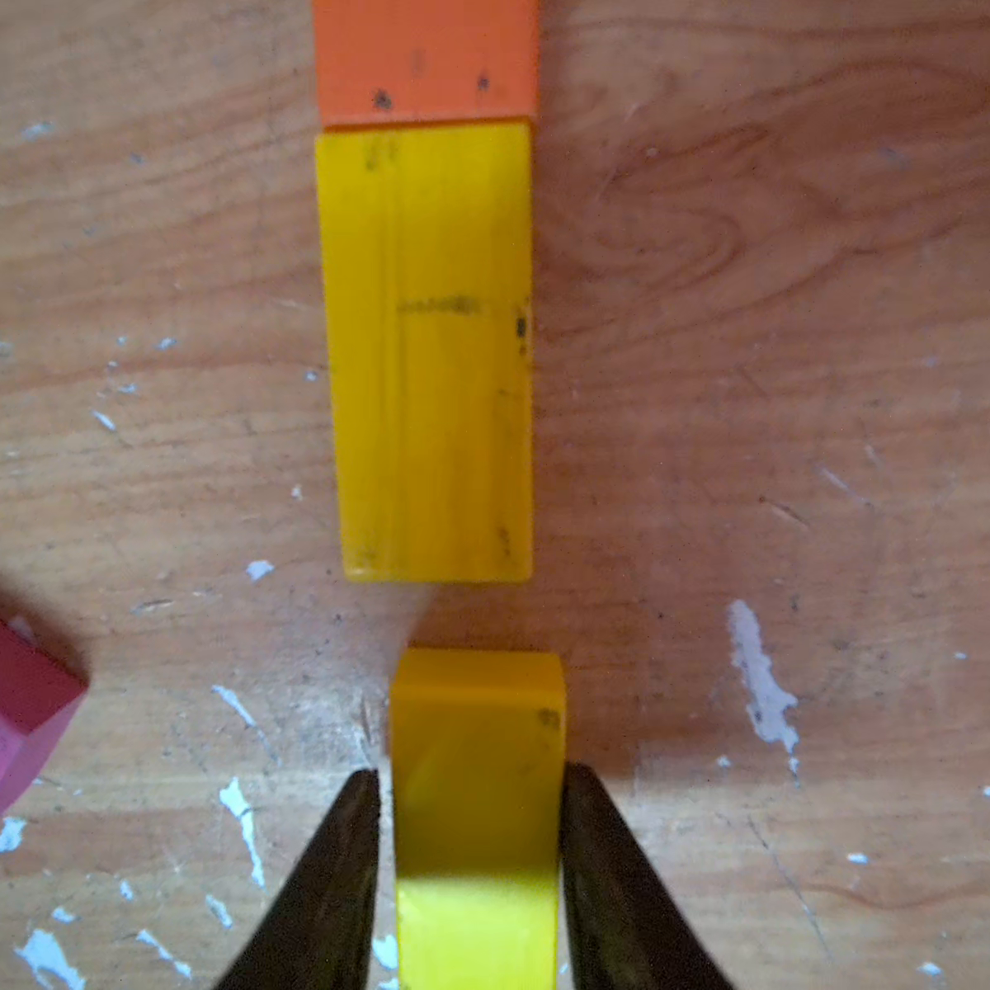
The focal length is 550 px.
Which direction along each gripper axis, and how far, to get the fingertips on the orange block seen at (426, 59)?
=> Left: 7 mm, up: 101 mm, forward: 24 mm.
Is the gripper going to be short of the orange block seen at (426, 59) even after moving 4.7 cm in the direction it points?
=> Nope.
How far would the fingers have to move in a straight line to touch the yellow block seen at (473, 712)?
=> Approx. 21 mm.
